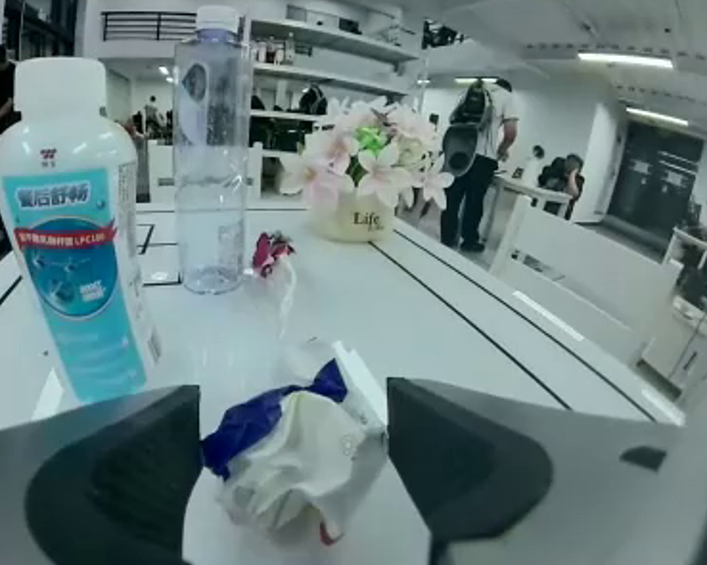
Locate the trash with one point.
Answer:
[294, 456]

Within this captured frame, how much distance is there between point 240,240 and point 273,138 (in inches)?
106.51

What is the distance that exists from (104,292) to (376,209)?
339 mm

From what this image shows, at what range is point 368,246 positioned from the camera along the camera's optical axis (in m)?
0.405

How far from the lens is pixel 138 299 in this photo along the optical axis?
0.397ft

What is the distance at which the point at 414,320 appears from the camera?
27.2cm

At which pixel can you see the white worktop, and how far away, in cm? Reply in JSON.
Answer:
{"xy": [499, 320], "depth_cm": 29.5}

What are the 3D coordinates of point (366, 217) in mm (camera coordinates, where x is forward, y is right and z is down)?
(387, 20, -88)

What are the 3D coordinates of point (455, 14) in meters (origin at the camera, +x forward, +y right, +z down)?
(2.838, 1.526, -3.418)

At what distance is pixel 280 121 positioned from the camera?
2523 mm

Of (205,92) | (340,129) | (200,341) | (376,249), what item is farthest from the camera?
(376,249)

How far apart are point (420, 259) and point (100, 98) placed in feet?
1.235

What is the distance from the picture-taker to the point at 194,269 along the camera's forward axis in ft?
0.732

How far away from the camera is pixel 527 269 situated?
636 mm

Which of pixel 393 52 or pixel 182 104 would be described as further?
pixel 393 52

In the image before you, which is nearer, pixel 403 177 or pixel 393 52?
pixel 403 177

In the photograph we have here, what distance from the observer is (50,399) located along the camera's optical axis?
11.1cm

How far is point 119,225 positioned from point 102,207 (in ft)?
0.041

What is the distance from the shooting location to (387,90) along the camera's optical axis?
9.055ft
